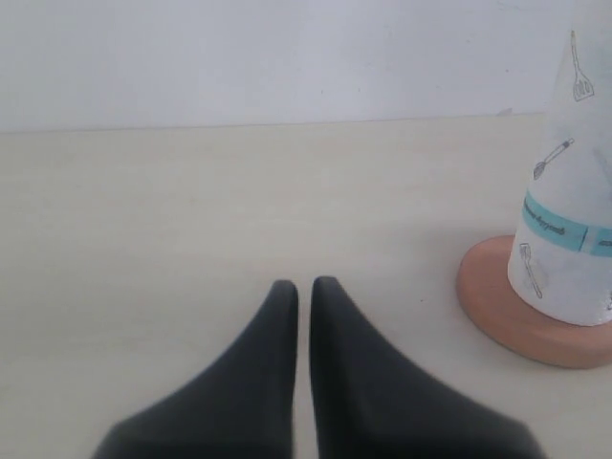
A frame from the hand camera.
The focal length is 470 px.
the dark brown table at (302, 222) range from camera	Not in this picture
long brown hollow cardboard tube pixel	No long brown hollow cardboard tube in this image
sensor-to-paper towel roll distance	0.27 m
